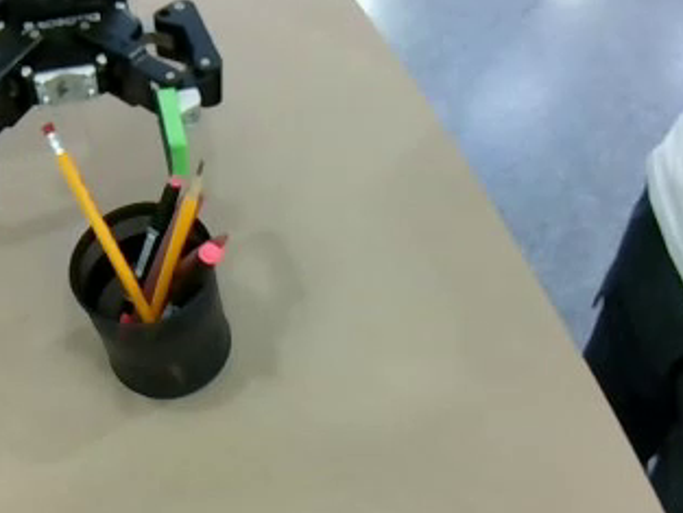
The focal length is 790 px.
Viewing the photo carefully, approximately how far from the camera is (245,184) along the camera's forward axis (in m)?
0.583

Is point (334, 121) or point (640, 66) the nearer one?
point (334, 121)

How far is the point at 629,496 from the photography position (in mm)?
458

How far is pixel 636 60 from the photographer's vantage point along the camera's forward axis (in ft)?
6.946

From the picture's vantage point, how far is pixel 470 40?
2.125 metres

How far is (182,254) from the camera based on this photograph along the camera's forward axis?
0.426 m

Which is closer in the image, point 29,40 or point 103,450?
point 29,40

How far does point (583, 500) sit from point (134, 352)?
11.23 inches

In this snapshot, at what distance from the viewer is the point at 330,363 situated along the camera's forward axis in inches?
19.83

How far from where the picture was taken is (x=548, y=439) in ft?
1.569

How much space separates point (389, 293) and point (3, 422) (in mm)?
271

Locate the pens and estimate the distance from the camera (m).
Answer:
[153,236], 0.433 m

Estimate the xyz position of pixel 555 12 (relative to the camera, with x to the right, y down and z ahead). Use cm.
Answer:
(63.7, -72.2, 221.4)

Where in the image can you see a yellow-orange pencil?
[94,221]

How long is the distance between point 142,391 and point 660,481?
609 mm

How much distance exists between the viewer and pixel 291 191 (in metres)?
0.581

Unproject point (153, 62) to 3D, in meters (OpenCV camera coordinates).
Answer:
(-0.090, -0.097, 0.376)

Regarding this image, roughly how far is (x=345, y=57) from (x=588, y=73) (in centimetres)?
159.9

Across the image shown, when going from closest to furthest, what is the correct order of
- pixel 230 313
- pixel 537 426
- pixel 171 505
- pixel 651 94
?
pixel 171 505
pixel 537 426
pixel 230 313
pixel 651 94
